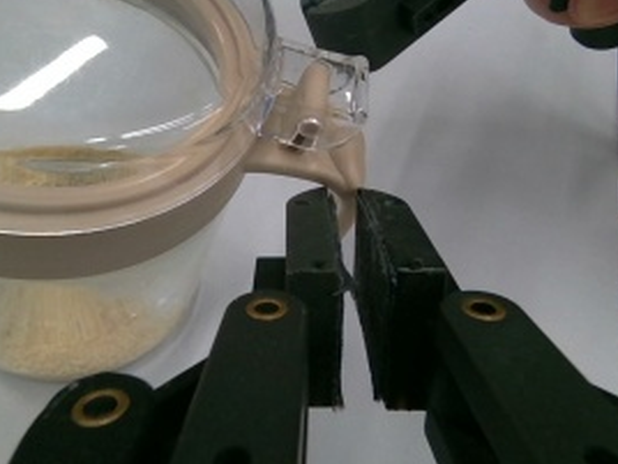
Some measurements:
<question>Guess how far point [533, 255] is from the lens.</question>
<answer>23.4 centimeters, roughly.</answer>
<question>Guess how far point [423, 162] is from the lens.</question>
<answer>23.9 centimeters, roughly.</answer>
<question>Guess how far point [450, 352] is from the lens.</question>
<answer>7.0 centimeters, roughly.</answer>
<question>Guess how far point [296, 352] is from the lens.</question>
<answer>6.5 centimeters, roughly.</answer>
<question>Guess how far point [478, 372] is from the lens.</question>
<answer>6.2 centimeters, roughly.</answer>
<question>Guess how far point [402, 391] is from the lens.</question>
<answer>8.5 centimeters, roughly.</answer>
